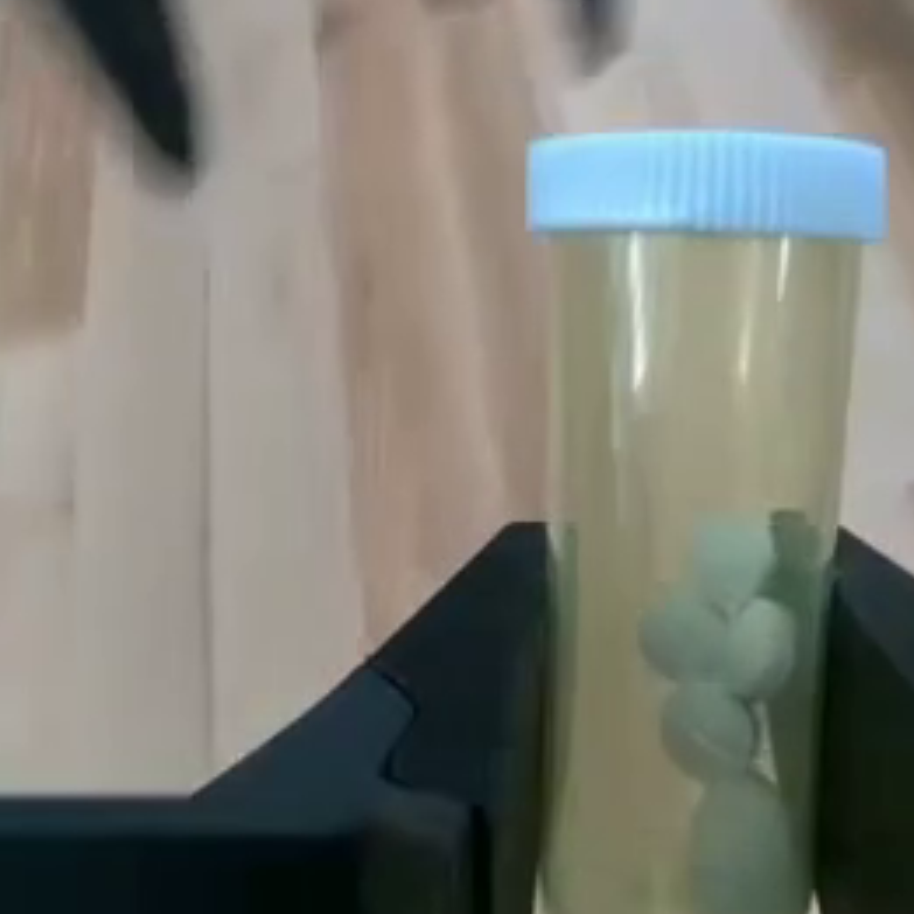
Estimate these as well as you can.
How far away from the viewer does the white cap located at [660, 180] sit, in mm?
77
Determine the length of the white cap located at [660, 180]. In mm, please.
26
